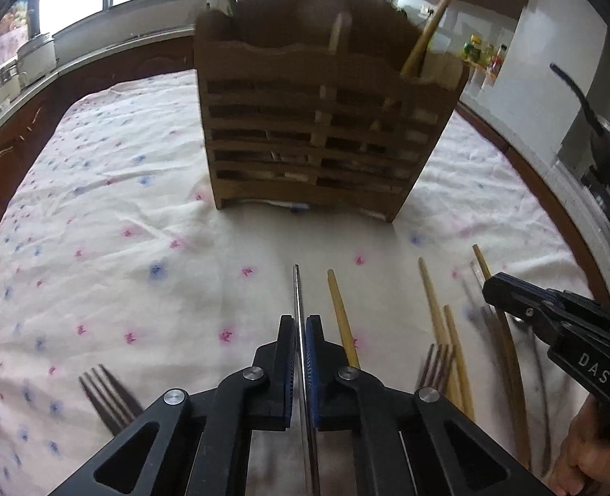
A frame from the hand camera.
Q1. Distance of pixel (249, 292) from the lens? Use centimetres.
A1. It's roughly 13.4 centimetres from the lens.

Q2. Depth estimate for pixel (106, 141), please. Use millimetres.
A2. I'd estimate 208 millimetres.

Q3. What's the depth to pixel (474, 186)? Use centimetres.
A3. 24.4 centimetres, roughly.

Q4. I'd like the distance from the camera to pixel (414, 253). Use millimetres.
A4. Close to 169 millimetres.

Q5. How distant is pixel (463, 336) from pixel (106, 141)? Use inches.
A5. Roughly 15.0 inches in a straight line.

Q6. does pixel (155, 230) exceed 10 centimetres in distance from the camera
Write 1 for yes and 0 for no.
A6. 1

